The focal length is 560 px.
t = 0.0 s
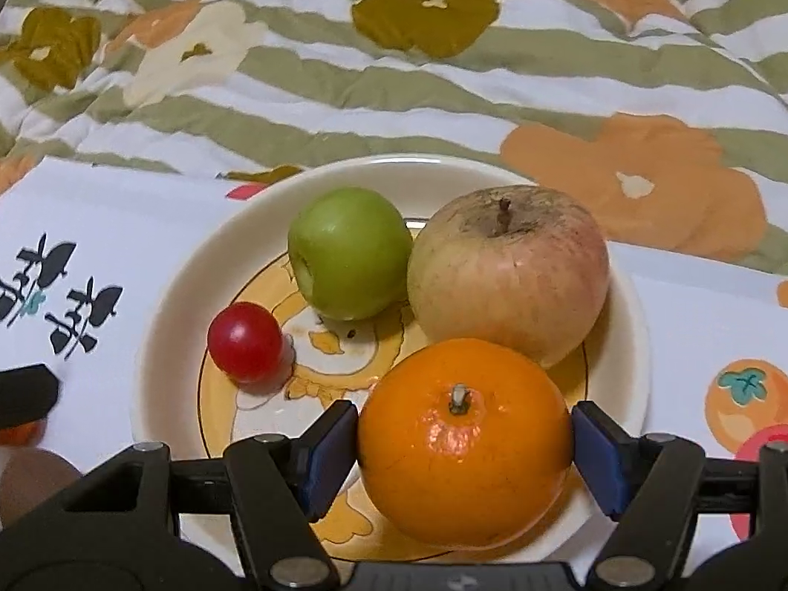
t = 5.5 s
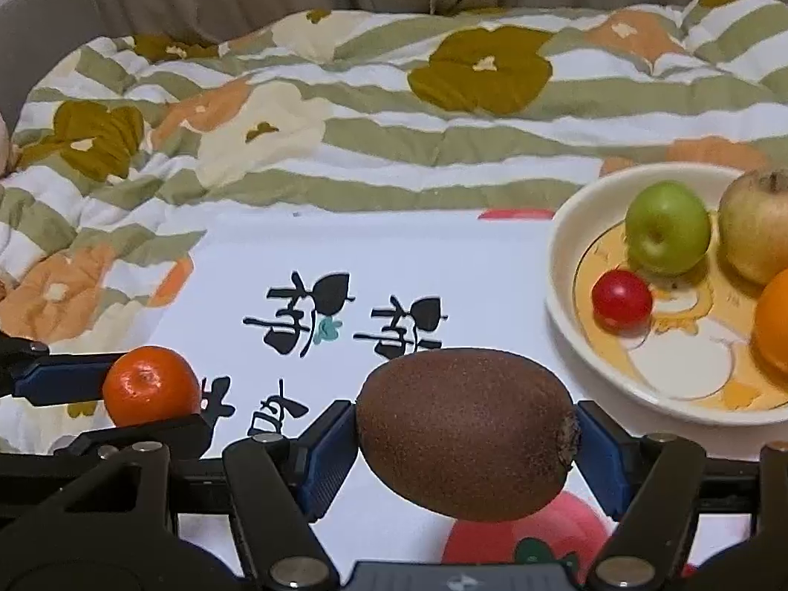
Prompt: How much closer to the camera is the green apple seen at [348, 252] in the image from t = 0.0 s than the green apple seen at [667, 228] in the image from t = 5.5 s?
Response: 8.5cm

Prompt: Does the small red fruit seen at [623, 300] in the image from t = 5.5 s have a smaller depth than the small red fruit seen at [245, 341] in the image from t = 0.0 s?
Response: no

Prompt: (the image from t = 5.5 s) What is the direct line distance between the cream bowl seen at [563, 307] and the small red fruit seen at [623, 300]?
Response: 3.1cm

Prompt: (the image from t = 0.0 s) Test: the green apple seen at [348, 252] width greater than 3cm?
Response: yes

